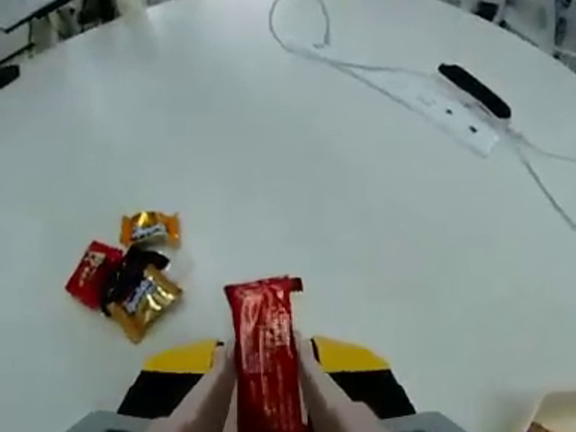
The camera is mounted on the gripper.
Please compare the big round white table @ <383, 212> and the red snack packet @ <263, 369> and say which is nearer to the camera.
red snack packet
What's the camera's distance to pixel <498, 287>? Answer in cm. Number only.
17.9
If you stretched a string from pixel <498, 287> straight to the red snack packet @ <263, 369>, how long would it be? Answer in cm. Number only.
16.6
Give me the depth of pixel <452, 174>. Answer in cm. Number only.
24.2
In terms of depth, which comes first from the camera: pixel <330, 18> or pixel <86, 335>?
pixel <86, 335>
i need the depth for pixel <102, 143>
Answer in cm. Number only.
26.5
